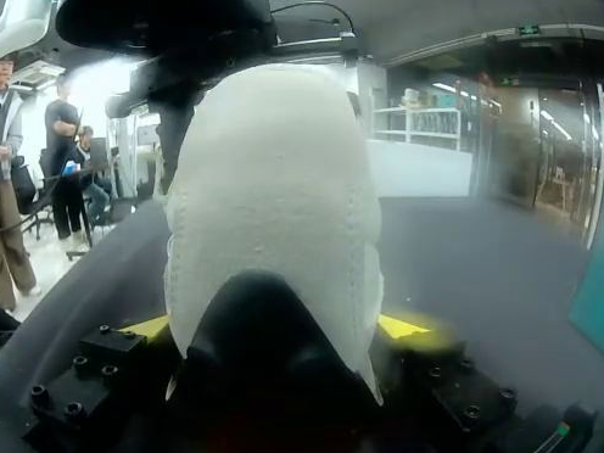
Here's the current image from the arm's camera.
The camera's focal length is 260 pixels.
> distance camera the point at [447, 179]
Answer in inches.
It's about 18.6 inches away.
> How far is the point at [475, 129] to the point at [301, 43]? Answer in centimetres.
Close to 370.5 centimetres.
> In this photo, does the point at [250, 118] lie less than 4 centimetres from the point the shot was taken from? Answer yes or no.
No.
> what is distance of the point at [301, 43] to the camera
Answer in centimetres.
Roughly 10.2 centimetres.
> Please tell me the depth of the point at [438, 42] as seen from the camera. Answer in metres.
It's roughly 2.983 metres from the lens.
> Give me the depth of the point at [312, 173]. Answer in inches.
That's 2.8 inches.
